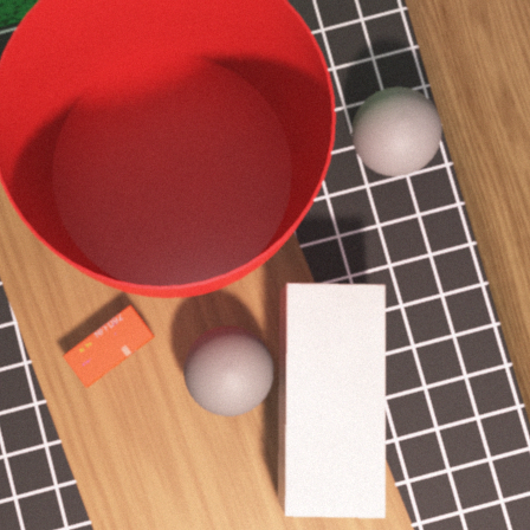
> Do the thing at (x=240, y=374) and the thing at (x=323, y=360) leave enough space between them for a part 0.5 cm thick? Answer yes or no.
Yes
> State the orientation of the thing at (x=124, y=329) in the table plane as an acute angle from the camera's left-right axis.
38°
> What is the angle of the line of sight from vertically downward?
7°
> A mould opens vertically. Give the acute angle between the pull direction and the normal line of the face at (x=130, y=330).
0°
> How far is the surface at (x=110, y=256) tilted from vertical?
90°
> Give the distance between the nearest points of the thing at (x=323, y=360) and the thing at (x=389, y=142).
8.7 cm
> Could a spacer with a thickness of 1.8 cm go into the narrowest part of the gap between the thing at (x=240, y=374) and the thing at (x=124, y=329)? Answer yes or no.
Yes
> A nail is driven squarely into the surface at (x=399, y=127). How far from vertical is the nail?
11°
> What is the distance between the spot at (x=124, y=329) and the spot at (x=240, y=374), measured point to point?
10.4 cm
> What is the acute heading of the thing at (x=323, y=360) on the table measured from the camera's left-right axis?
89°
